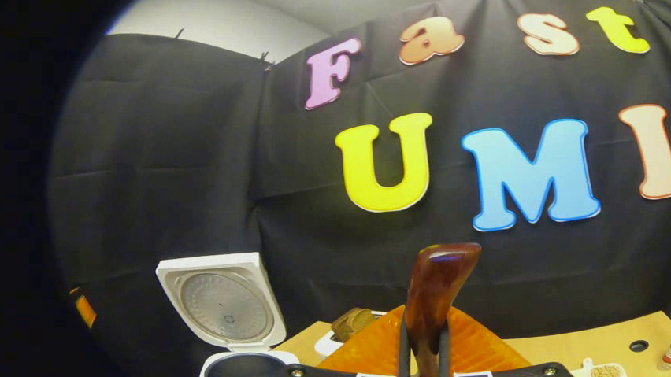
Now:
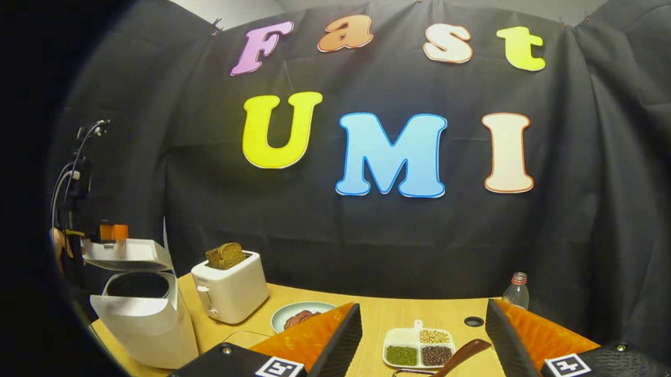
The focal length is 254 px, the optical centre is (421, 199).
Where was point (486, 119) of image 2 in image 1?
[623, 115]
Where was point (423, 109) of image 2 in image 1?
[554, 113]
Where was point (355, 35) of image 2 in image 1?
[441, 40]
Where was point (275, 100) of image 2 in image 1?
[372, 130]
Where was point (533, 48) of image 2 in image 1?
[629, 28]
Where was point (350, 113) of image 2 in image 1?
[472, 132]
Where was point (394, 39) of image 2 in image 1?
[488, 38]
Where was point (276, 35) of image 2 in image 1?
[345, 56]
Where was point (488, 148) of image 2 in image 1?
[635, 149]
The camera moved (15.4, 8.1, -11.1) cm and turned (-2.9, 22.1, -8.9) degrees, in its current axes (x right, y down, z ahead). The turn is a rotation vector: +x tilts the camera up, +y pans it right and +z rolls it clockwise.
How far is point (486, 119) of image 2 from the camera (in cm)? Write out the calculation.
In image 1: (623, 115)
Lens distortion: too large to triangulate
Estimated depth ≈ 79.9 cm
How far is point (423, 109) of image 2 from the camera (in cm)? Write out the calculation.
In image 1: (554, 113)
Lens distortion: too large to triangulate
Estimated depth ≈ 79.8 cm
